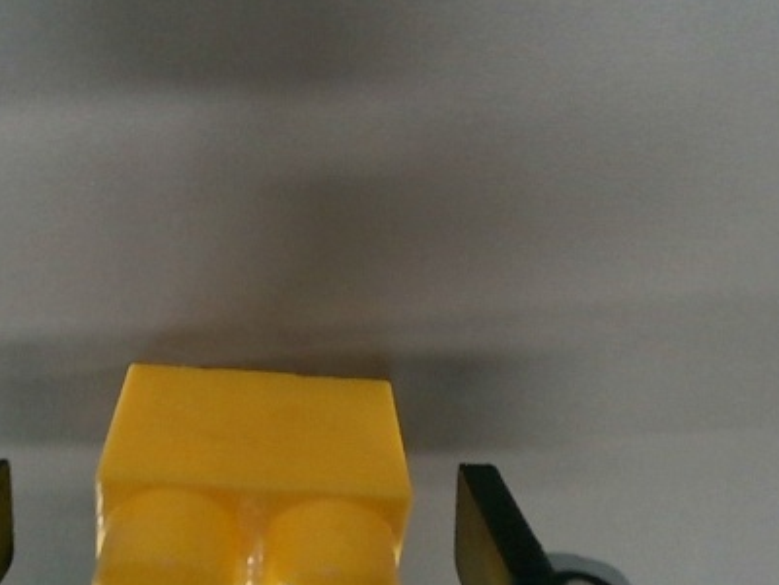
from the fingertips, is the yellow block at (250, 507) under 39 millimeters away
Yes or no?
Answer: Yes.
